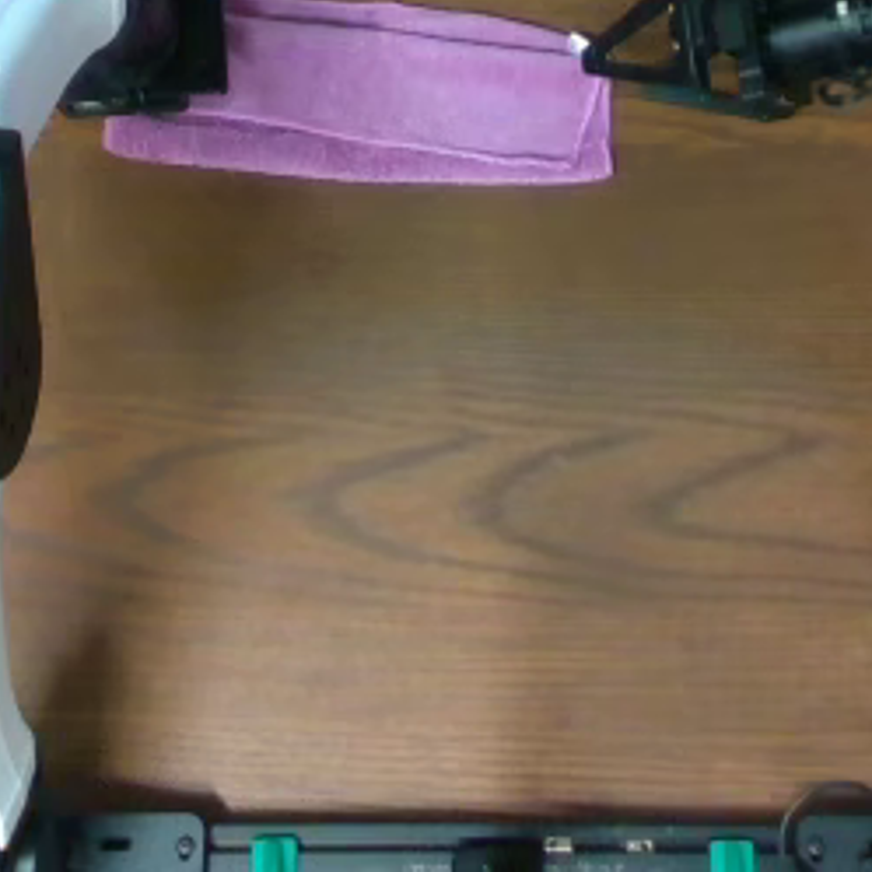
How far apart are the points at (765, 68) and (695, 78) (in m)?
0.039
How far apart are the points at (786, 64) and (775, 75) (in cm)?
1.1
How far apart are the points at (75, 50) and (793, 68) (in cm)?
39.8
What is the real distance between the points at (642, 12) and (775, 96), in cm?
9.2
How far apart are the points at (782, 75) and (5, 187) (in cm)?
48.1
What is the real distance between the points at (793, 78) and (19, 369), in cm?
47.6
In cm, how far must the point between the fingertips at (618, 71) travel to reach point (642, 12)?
7.2
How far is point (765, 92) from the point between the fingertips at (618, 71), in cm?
9.0
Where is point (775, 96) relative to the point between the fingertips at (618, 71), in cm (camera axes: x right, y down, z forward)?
8.3, 1.8, -4.2
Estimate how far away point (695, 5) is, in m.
0.839
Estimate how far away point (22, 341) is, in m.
0.568
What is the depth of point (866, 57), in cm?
85.3
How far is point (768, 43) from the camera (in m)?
0.858
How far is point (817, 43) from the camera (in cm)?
85.4
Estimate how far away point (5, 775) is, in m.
0.677
